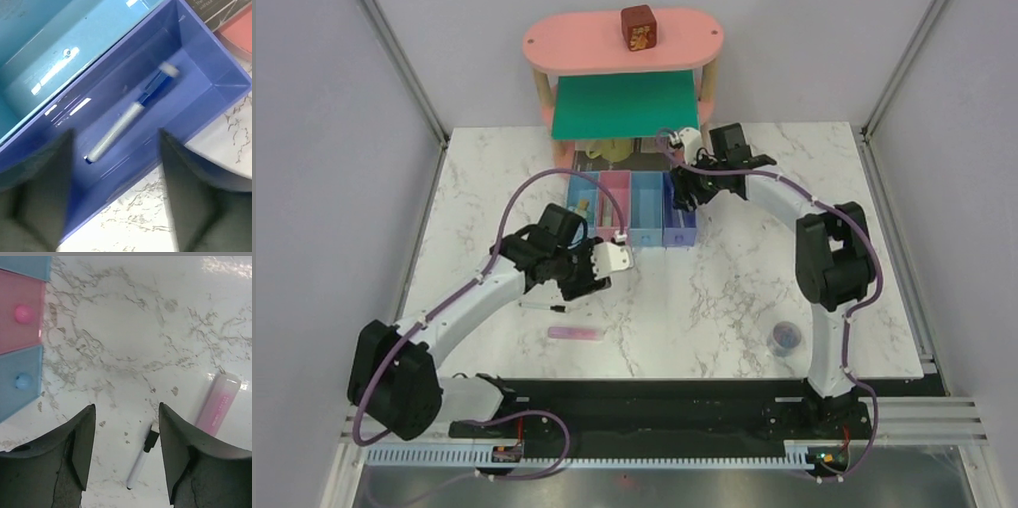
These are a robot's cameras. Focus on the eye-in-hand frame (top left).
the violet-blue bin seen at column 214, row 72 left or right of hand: right
